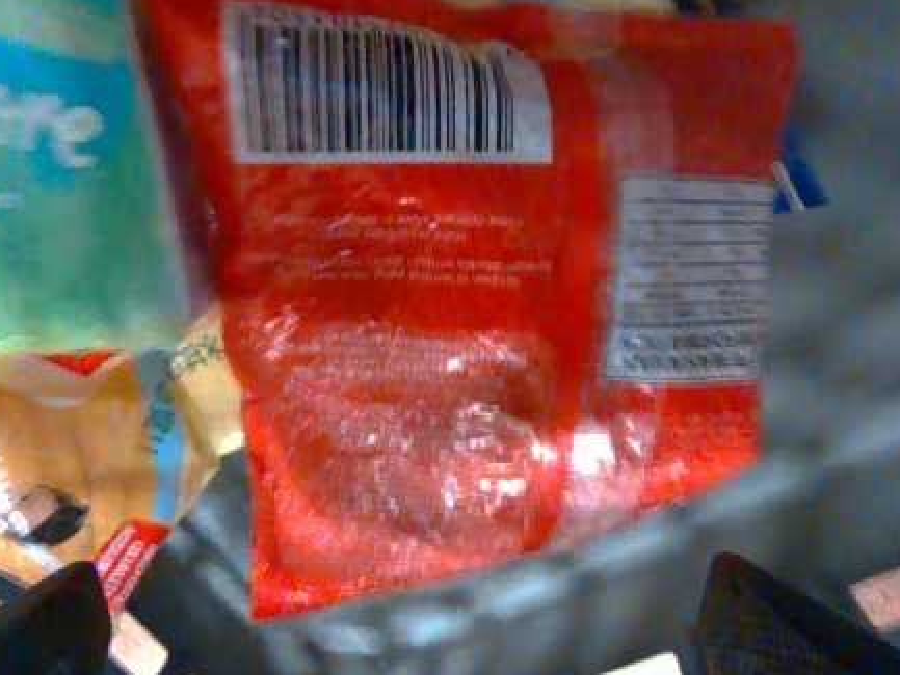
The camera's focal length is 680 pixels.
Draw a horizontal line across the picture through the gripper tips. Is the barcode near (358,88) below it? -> No.
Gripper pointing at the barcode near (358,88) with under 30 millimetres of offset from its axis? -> no
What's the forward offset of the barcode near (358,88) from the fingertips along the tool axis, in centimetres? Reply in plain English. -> Depth-wise, along the approach, the barcode near (358,88) lies in front of the fingers by 2.6 centimetres.
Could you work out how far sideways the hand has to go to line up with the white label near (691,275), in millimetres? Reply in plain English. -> The TCP must translate sideways to align with the white label near (691,275), by 44 millimetres to the right.
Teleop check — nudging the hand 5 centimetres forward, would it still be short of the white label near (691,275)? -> no
